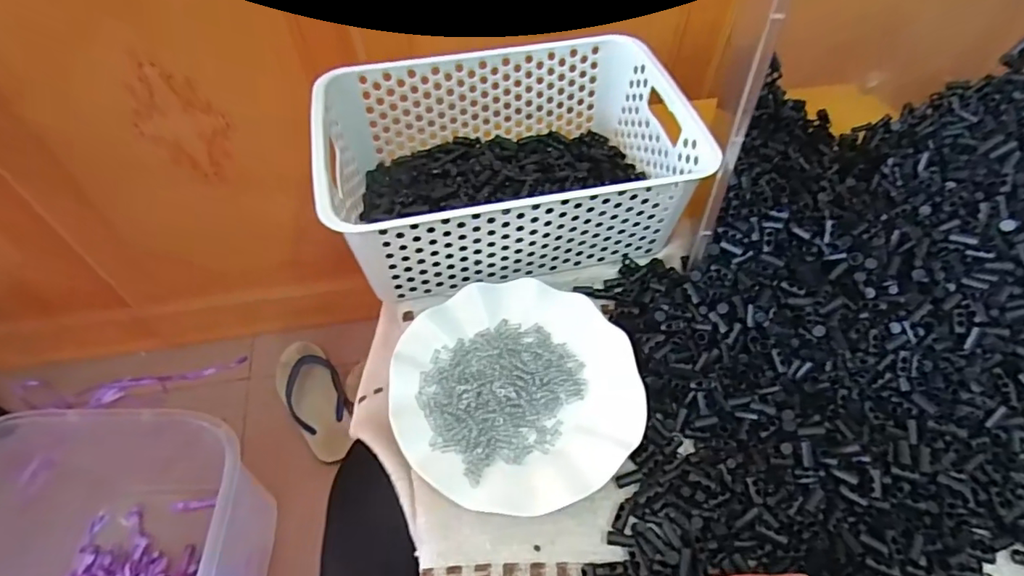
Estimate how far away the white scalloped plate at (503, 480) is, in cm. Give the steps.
Edges: (389, 396), (646, 396)
Physical size ≈ 19.7 cm
Size in pixels = 646 - 389 = 257 px
Focal length ≈ 540 px
Distance from the camera = focal length · physical size / size in pixels = 540 · 19.7 / 257 = 41.4 cm
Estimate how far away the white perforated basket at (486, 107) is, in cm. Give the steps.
Edges: (314, 198), (721, 148)
Physical size ≈ 37.2 cm
Size in pixels = √((721 - 314)² + (198 - 148)²) = 410 px
Distance from the camera = focal length · physical size / size in pixels = 540 · 37.2 / 410 = 49.0 cm
